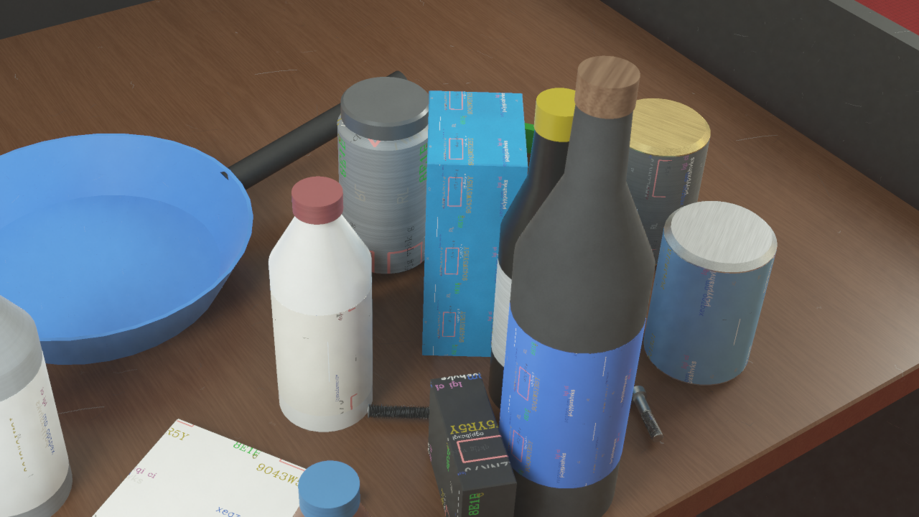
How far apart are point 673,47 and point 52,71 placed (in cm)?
61.2

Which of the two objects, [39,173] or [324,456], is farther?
[39,173]

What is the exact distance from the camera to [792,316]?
92.1 cm

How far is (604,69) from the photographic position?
60.0cm

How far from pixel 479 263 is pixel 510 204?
0.05m

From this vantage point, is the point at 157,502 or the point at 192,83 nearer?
the point at 157,502

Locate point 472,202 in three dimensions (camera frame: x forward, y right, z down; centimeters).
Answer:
(78.8, 0.8, -3.5)

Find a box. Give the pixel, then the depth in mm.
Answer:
(467, 213), 794 mm

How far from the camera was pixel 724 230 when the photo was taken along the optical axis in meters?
0.82

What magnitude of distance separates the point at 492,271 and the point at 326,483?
25.4 cm

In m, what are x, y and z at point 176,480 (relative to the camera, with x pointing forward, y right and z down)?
(0.761, -0.173, 0.135)

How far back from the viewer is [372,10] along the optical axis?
125.4 centimetres

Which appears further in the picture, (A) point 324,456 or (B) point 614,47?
(B) point 614,47

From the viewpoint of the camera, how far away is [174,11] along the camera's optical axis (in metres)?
1.24

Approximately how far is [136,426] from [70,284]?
0.15 m

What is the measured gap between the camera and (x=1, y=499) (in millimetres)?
724

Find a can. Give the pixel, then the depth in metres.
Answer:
(708,291), 0.804 metres

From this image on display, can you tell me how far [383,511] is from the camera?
0.77 meters

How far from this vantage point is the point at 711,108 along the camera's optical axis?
3.729 ft
